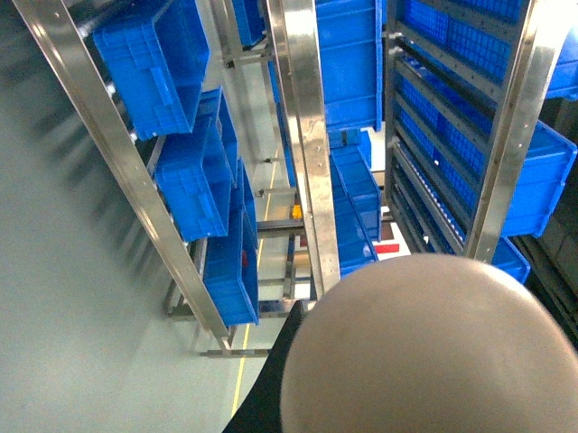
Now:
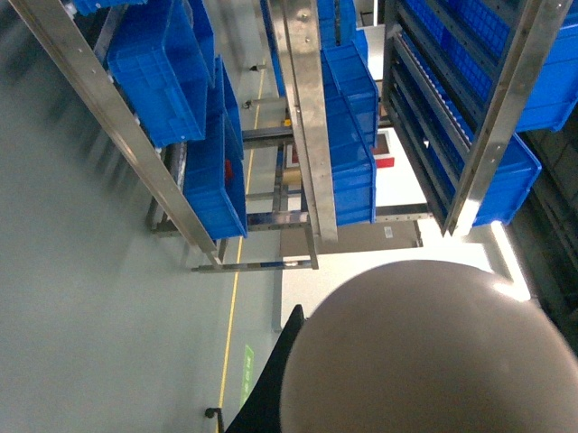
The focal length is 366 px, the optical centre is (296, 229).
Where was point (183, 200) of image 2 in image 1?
[202, 287]
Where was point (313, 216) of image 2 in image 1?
hidden
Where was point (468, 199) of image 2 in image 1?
hidden
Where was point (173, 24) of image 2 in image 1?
[207, 139]
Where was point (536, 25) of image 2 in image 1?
[505, 158]
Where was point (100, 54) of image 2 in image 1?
[151, 169]
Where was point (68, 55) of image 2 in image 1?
[125, 171]
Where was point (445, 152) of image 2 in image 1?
[443, 249]
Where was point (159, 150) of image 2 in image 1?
[186, 243]
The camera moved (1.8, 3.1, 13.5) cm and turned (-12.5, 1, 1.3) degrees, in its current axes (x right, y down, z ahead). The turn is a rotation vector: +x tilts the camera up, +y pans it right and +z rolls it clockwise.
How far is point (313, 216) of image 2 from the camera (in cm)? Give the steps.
In image 1: hidden, so can't triangulate
Depth by eye ≈ 139.4 cm
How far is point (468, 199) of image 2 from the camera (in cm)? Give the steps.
In image 1: hidden, so can't triangulate
Depth by eye ≈ 127.6 cm
